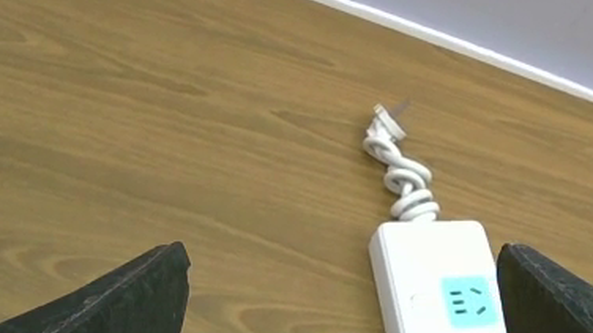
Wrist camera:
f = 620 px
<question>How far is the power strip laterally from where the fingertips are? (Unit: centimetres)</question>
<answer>The TCP must translate sideways to align with the power strip, by 5 centimeters to the right.</answer>
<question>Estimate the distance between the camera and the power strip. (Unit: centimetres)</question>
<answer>The depth of the power strip is 40 centimeters.</answer>
